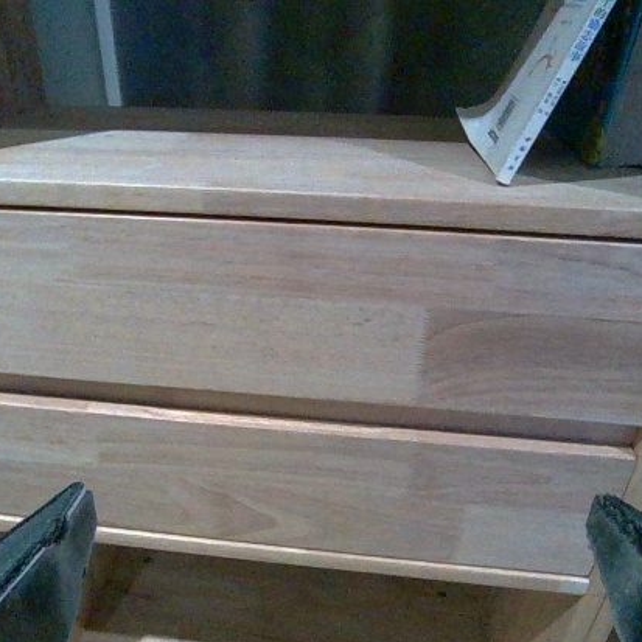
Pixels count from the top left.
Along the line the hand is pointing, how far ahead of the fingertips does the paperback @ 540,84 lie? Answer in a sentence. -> The remaining forward travel before the fingers are even with the paperback @ 540,84 is 34.8 centimeters.
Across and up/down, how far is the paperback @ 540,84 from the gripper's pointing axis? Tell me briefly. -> Go 15.2 centimeters right and 3.8 centimeters up.
